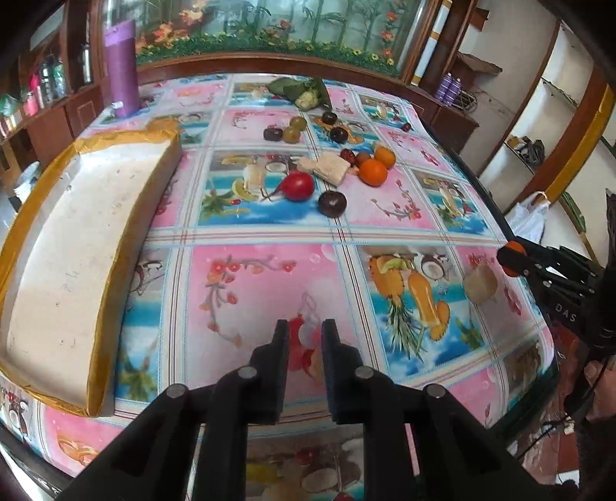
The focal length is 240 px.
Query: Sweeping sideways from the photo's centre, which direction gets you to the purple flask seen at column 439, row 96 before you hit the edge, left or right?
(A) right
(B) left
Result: A
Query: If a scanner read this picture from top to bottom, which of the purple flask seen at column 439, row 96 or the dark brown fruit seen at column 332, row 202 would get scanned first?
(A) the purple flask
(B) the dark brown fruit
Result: A
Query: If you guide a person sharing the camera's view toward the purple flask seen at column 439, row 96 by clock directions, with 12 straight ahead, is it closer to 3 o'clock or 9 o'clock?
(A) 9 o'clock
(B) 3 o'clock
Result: B
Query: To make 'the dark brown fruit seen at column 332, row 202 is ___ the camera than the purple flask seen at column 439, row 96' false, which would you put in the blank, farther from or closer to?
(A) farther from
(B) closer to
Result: A
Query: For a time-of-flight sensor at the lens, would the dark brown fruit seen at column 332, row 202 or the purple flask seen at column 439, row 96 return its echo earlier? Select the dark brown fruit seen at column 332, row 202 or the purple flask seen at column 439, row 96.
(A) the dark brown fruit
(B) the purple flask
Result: A
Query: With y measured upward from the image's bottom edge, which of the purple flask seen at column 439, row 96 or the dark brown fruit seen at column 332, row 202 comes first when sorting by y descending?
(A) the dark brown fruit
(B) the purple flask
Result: B
